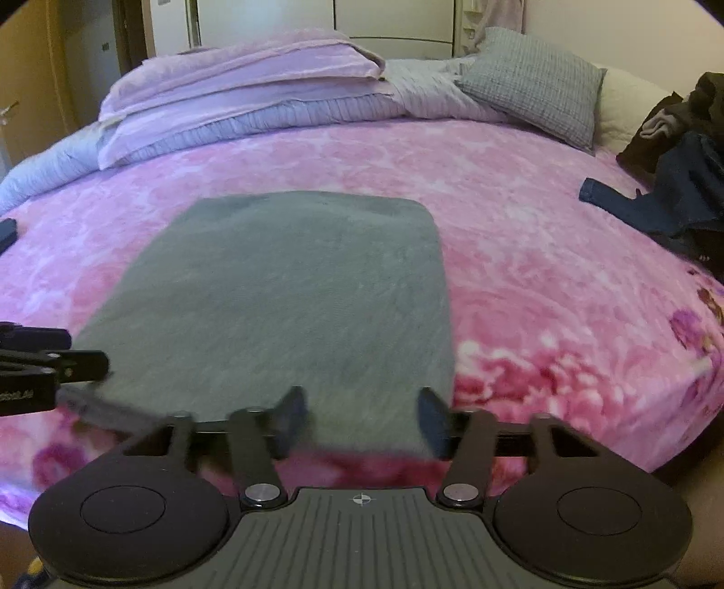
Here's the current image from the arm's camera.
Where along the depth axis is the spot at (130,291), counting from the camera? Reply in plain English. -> The camera depth at the spot at (130,291) is 21.2 cm.
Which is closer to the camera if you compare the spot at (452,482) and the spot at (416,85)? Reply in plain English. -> In this photo, of the spot at (452,482) and the spot at (416,85), the one closer to the camera is the spot at (452,482).
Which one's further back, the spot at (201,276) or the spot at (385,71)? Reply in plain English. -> Of the spot at (201,276) and the spot at (385,71), the more distant from the viewpoint is the spot at (385,71).
